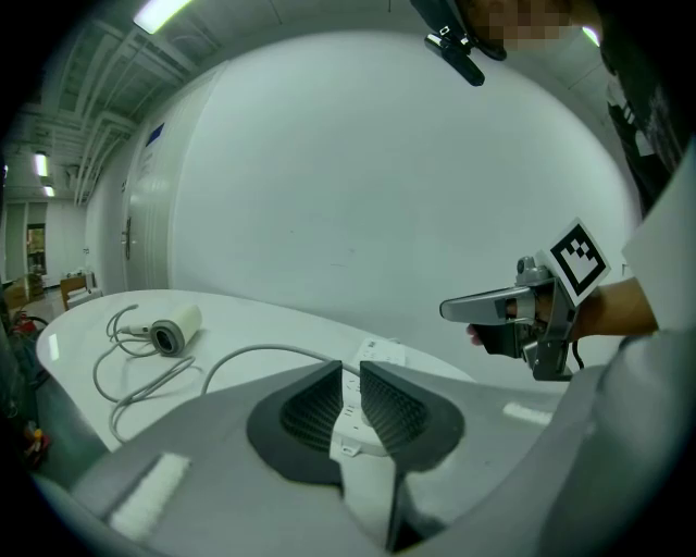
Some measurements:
Question: How far does the camera sit from pixel (211, 277) (cm)?
Answer: 54.1

Question: how far away is pixel (457, 230) from the camera in this shot
I need it in cm.
Answer: 43.3

Question: Compute the depth of pixel (484, 308) in camera coordinates. I need it in cm.
Answer: 14.0

Question: pixel (335, 350) or pixel (318, 162) nearer to camera
Answer: pixel (335, 350)

Question: Pixel (200, 265) is how far from the camera (cm)?
Answer: 54.0

Question: how far away is pixel (457, 230) from pixel (253, 270)
I need it in cm.
Answer: 66.8

